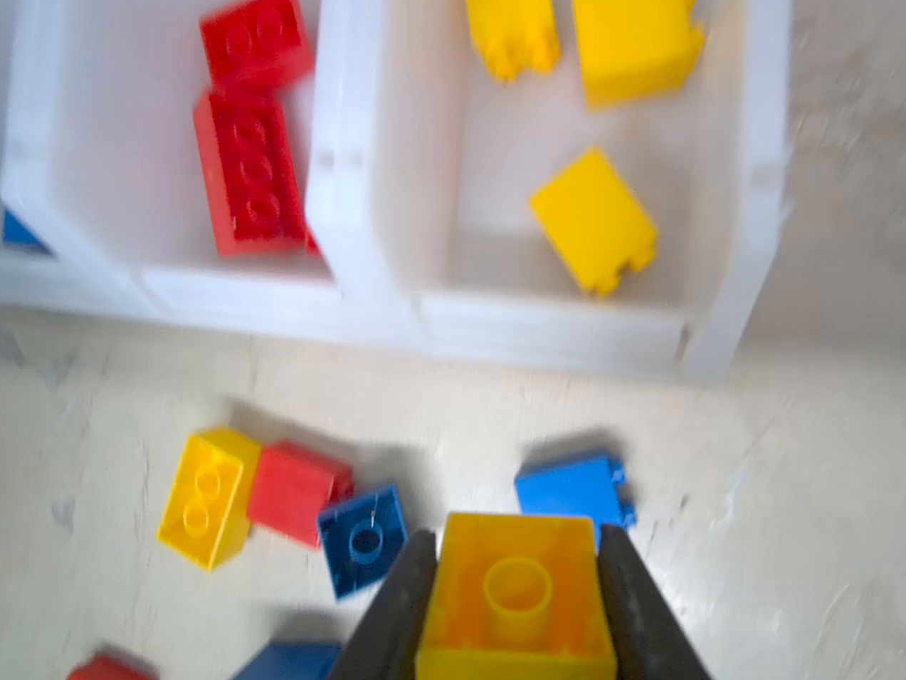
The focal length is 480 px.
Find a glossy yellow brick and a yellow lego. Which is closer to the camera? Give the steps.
Glossy yellow brick: at (593, 218), depth ≈ 17.1 cm
Yellow lego: at (517, 652), depth ≈ 6.7 cm
Comparison: 6.7 < 17.1
Answer: yellow lego
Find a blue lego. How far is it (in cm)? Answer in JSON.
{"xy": [361, 524], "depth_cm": 19.7}
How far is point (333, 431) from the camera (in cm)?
22.7
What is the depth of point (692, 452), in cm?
19.5
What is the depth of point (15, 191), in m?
0.17
